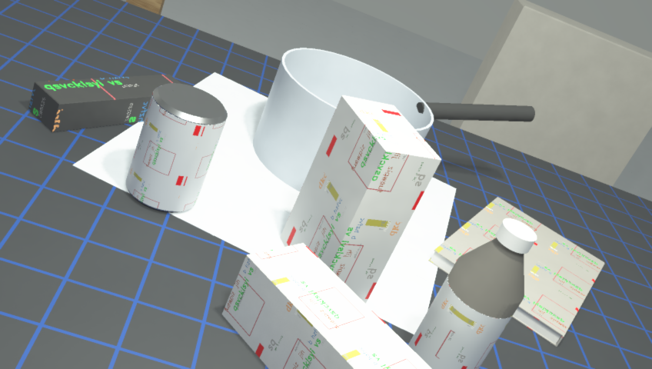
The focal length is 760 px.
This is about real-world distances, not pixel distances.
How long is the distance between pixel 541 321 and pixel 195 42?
0.668 m

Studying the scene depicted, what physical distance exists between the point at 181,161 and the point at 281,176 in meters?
0.197

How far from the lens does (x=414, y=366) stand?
0.586 metres

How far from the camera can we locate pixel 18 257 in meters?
0.621

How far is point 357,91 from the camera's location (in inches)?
40.72

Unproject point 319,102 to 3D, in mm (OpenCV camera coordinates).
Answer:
(-7, -91, 848)

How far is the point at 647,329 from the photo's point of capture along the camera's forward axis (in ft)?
3.083

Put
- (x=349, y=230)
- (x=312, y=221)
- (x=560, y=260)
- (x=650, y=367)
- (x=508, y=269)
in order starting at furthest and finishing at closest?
1. (x=560, y=260)
2. (x=650, y=367)
3. (x=312, y=221)
4. (x=349, y=230)
5. (x=508, y=269)

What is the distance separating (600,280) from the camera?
1.006 meters

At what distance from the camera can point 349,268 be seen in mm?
714

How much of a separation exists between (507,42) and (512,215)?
1.294 m

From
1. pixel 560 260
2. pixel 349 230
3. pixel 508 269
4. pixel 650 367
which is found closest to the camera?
pixel 508 269

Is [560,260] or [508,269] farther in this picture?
[560,260]

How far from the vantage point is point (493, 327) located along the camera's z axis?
2.067ft

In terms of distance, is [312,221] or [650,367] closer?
[312,221]

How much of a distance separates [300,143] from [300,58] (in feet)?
0.508

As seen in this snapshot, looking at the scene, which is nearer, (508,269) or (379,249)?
(508,269)

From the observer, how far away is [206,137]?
71.9 cm

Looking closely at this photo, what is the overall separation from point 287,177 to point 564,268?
36.7 cm

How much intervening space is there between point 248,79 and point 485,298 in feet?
2.040

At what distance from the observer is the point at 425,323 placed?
0.662m

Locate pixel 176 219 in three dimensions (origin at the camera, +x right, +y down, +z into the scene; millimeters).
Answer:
(-147, 34, 752)

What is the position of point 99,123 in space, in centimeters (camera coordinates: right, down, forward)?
(-25.0, -6.8, 84.2)
